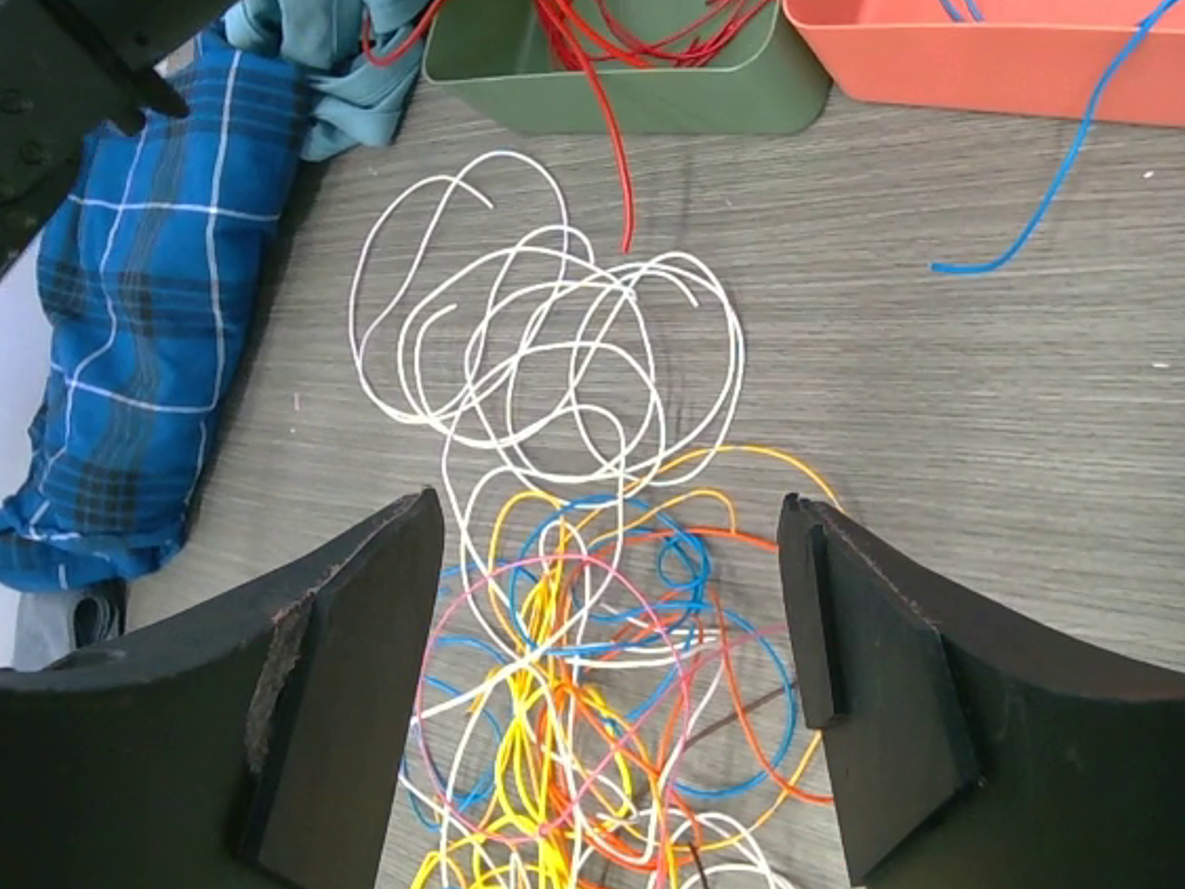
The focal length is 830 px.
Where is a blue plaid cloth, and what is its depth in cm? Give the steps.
Pixel: (156, 243)
Opposite edges: (52, 588), (220, 38)
Size in pixels = √((220 - 52)² + (588 - 38)²) = 575 px
Real size ≈ 36.7 cm
Depth = focal length × real size / size in pixels = 830 × 36.7 / 575 = 53.0 cm
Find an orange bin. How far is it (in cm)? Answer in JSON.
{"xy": [1023, 49], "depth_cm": 24.8}
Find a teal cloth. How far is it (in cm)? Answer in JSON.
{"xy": [302, 17], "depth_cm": 45.6}
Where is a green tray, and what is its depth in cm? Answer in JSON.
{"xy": [765, 87], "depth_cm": 30.5}
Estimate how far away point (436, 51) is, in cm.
38.7
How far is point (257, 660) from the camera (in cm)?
7.8
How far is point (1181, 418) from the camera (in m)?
0.255
